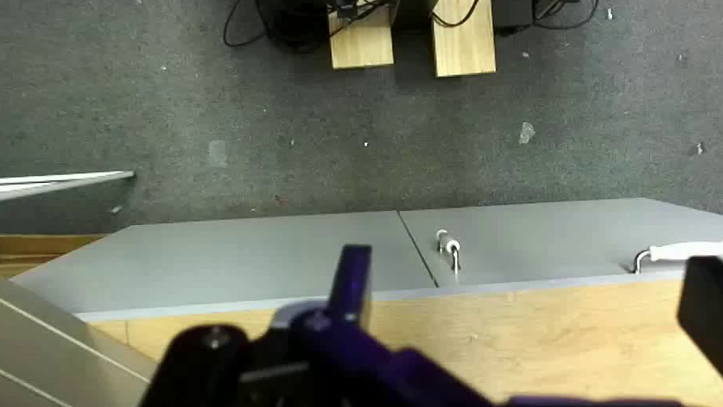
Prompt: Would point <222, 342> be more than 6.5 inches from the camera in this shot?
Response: No

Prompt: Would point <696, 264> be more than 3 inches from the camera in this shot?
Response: Yes

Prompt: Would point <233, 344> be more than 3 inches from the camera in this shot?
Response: Yes

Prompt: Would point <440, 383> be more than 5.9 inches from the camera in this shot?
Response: No

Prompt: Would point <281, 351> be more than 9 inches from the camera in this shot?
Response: No

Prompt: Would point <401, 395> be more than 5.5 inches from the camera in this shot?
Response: No

